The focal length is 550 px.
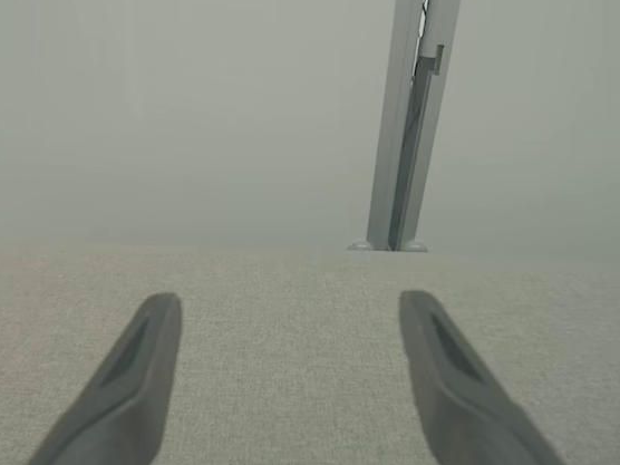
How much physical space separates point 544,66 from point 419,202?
0.733ft

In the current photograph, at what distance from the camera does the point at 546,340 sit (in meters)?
0.343

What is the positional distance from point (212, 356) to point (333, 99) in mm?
453

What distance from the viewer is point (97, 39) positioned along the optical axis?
0.652 m

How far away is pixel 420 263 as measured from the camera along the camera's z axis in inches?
17.68

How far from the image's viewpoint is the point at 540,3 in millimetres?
651

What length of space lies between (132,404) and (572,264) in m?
0.466

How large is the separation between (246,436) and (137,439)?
0.191 m

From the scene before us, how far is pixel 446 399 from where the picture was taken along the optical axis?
0.080 meters

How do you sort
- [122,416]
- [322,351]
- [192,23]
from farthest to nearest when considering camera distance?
[192,23]
[322,351]
[122,416]

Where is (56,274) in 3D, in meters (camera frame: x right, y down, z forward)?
(-0.187, 0.032, 0.398)

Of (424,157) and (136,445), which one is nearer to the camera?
(136,445)

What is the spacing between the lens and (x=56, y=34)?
649 mm

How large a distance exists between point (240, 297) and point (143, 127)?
1.315 ft

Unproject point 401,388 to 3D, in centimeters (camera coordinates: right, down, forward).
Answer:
(4.9, 8.5, 29.2)

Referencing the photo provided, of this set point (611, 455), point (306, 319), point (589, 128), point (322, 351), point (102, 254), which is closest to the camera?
point (611, 455)

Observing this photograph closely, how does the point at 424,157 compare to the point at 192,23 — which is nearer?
the point at 192,23

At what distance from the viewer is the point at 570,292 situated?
0.413m

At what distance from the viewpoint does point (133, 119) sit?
0.693 metres

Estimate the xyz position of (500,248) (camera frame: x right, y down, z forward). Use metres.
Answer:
(0.269, 0.024, 0.790)

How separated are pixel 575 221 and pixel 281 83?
17.48 inches

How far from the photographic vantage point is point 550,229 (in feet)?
2.540

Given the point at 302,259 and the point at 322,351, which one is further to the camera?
the point at 302,259
